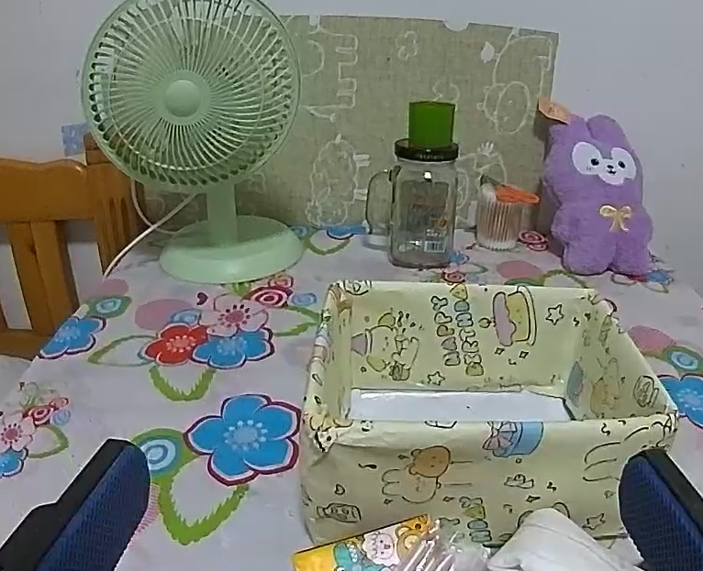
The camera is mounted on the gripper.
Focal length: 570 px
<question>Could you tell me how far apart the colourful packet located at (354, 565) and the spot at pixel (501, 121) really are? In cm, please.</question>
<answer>62.7 cm</answer>
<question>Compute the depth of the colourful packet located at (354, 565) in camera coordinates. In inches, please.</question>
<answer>9.9 in</answer>
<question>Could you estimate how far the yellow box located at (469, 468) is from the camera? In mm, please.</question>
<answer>267 mm</answer>
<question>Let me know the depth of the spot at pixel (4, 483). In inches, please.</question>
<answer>12.9 in</answer>
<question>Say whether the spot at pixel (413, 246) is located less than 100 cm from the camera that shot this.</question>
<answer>yes</answer>
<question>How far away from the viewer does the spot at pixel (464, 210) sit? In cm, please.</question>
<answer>77.8 cm</answer>
